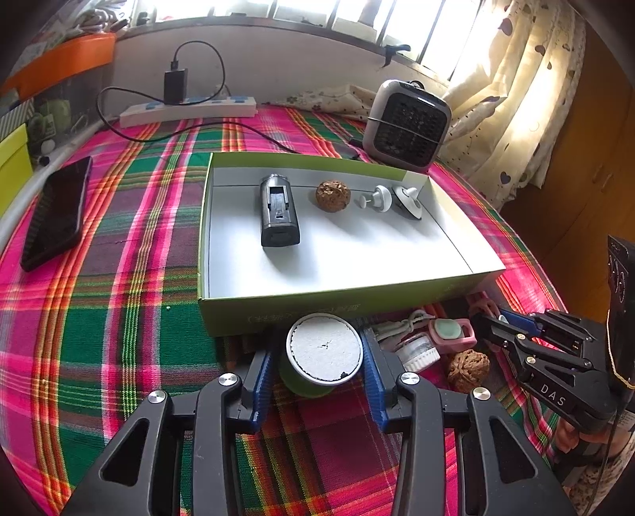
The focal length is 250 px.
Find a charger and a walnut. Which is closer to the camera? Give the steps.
Charger: pixel (175, 86), depth ≈ 27.3 cm
Walnut: pixel (333, 195), depth ≈ 19.7 cm
Compare the depths: 19.7 < 27.3
Answer: walnut
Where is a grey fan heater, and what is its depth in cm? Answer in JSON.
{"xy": [407, 125], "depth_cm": 28.7}
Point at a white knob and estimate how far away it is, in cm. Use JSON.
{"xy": [377, 198], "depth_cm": 22.0}
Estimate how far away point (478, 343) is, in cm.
16.0
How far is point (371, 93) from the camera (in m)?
0.460
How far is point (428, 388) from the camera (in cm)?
7.1
